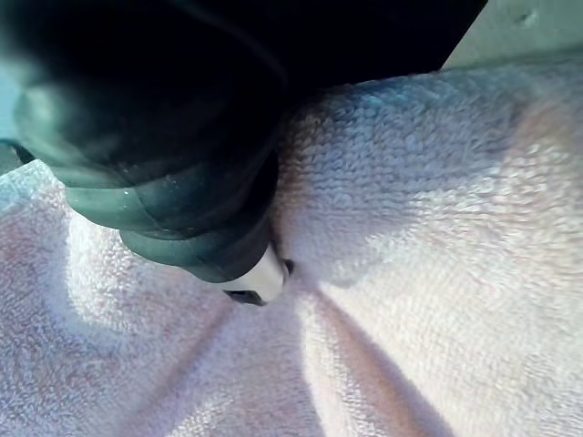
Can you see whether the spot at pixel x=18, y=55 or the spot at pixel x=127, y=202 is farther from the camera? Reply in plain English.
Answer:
The spot at pixel x=127, y=202 is deeper.
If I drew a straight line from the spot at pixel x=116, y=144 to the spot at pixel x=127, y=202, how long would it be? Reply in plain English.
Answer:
Somewhere around 17 mm.
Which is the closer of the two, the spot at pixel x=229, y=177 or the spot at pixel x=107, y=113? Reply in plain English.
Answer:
That would be the spot at pixel x=107, y=113.
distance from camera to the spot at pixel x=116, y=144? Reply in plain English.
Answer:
About 48 mm.
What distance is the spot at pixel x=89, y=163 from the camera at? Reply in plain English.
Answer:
50 mm.
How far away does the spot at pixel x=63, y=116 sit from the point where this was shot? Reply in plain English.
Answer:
I'd say 42 mm.
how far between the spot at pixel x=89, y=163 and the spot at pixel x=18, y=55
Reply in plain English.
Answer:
Around 18 mm.
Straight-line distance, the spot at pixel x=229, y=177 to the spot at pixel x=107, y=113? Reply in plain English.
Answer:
I get 27 mm.
